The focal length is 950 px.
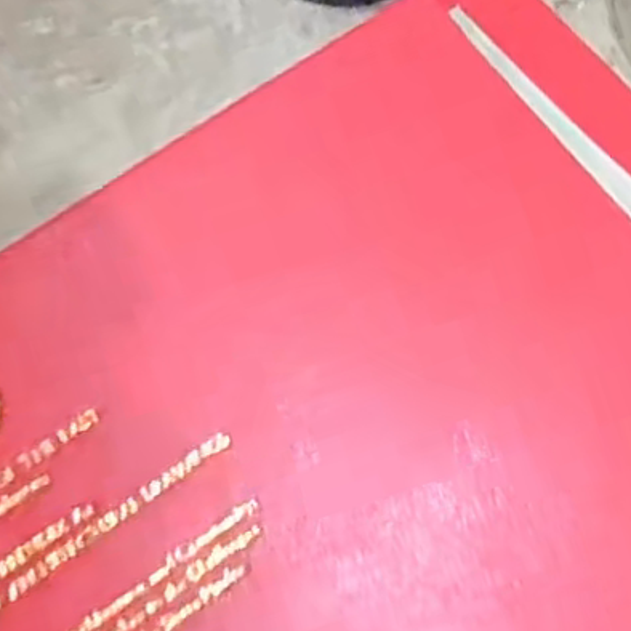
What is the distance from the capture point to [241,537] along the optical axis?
0.918 ft

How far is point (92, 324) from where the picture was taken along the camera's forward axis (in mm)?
309

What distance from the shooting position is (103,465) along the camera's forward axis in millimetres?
297

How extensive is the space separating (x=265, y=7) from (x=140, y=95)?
0.06 m

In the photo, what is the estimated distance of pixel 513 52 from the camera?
1.075 ft

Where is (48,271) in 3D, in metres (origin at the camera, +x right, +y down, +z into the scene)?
(-0.081, -0.013, 0.316)

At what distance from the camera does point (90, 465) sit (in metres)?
0.30

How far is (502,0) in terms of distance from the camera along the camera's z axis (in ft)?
1.10

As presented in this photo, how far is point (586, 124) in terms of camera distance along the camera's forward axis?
314mm

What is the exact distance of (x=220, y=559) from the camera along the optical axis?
0.917 feet

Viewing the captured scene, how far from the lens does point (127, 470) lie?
11.64 inches

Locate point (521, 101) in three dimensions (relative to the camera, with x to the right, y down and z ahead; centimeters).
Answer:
(7.0, -7.3, 31.8)

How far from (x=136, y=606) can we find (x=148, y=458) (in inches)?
1.70

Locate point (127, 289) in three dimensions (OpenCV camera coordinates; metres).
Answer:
(-0.057, -0.008, 0.311)

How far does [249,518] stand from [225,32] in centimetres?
18.0

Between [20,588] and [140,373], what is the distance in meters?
0.07
